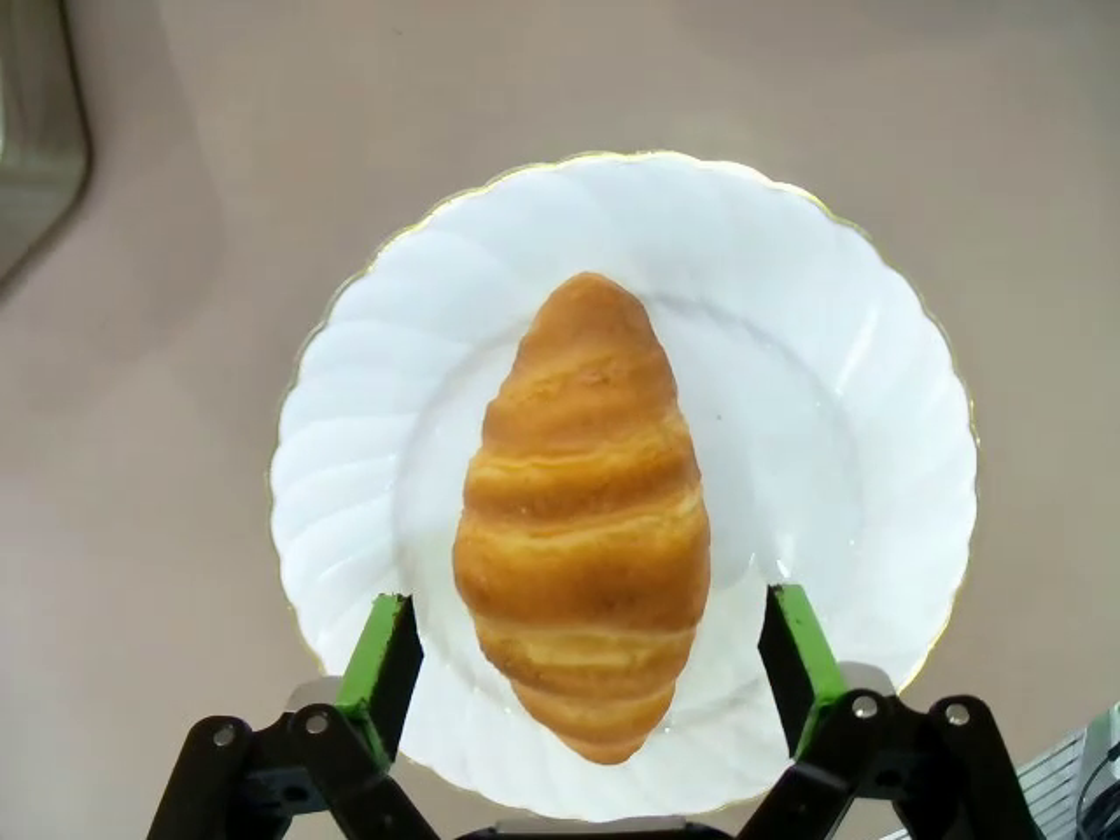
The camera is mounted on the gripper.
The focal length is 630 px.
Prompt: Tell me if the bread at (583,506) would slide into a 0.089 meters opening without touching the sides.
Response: yes

